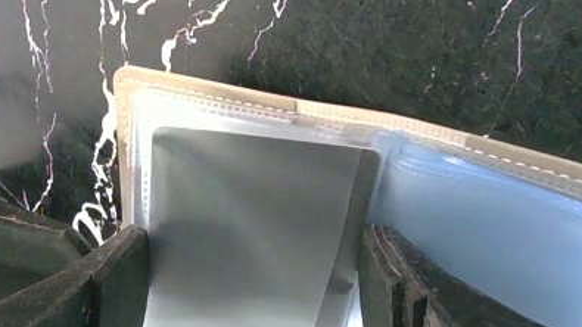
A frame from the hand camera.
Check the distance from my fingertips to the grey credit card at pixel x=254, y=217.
8 mm.
